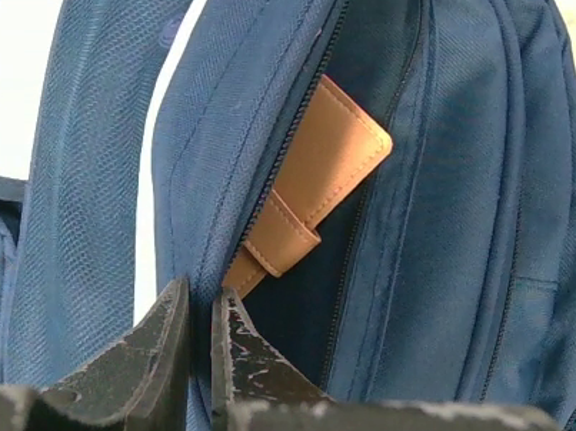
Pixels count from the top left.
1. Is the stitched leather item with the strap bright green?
No, the stitched leather item is tan, not green.
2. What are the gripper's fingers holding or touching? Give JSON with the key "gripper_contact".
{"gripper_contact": "the zipped edge of a piece of blue fabric"}
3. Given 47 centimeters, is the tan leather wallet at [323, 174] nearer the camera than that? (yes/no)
yes
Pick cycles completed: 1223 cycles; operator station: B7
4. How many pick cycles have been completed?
1223 cycles
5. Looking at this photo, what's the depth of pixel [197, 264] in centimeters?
14.1 centimeters
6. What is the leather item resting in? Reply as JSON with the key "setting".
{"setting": "an open navy blue fabric bag with zips"}
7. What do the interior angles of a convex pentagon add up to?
The interior angles of a convex pentagon add up to 540 degrees.
